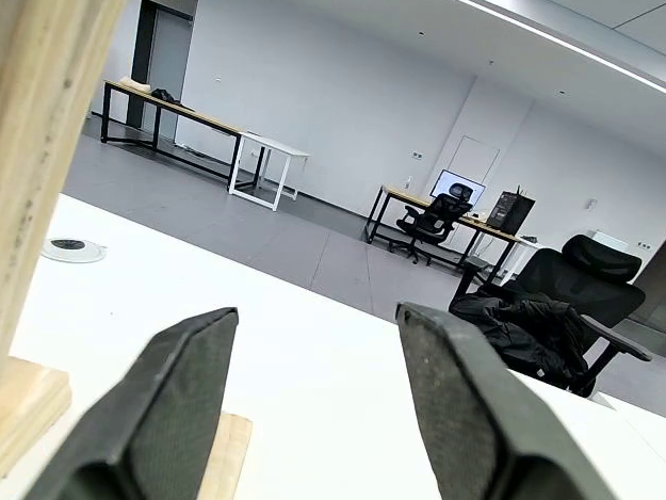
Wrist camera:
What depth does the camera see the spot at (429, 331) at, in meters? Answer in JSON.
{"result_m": 0.076}

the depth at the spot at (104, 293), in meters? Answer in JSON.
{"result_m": 0.308}

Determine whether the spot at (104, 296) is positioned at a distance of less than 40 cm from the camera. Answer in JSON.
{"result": true}

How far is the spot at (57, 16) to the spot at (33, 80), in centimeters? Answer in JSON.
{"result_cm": 1.9}

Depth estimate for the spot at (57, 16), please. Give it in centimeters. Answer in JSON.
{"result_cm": 9.3}

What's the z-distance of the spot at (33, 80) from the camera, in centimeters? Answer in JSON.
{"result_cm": 9.6}

